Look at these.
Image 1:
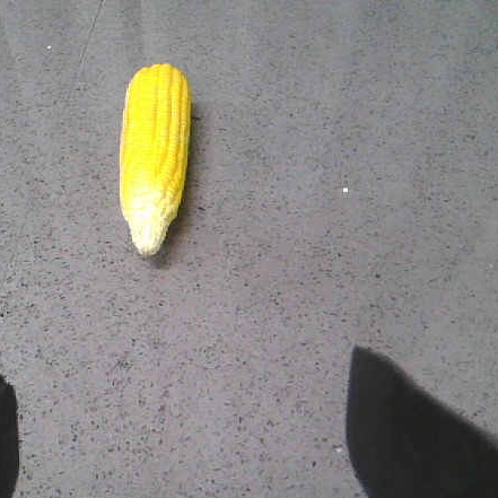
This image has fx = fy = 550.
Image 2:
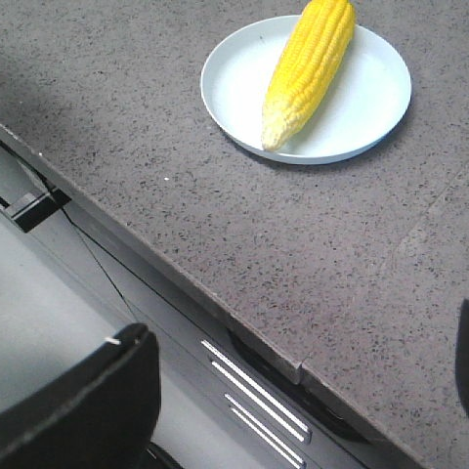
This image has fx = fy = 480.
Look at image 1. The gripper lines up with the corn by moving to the left.
